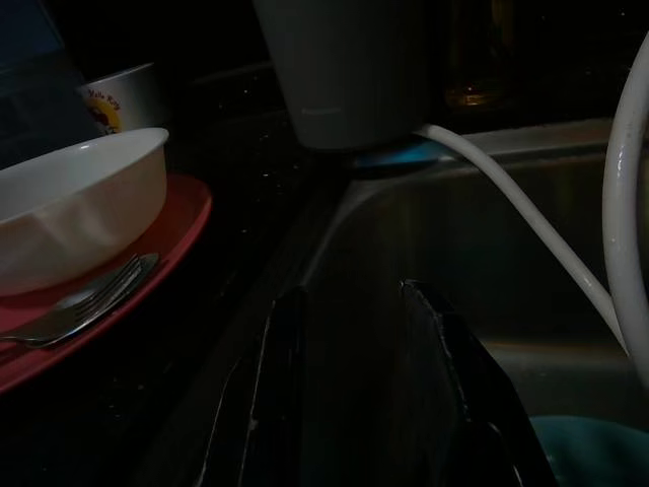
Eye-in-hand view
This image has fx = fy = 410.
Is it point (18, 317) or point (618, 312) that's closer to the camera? Point (618, 312)
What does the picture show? It shows a dimly lit kitchen counter beside a metal sink, with a white bowl and cutlery on a red plate, a grey container and a white hose.
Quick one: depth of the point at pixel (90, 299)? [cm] 17.6 cm
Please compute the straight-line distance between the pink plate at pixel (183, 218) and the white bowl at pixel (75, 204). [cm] 5.5 cm
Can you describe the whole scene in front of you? I'm looking at a dark countertop next to a metal sink in very low light, with my dark gripper fingers reaching in from the bottom. On the left, a red plate holds a white bowl and some metal cutlery, with a white cup bearing a colourful print behind it. A grey container stands at the back near the sink, a white hose curves down on the right, and part of something teal shows at the bottom right.
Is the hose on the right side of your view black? No, it's white.
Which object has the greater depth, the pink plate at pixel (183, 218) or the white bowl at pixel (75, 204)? The pink plate
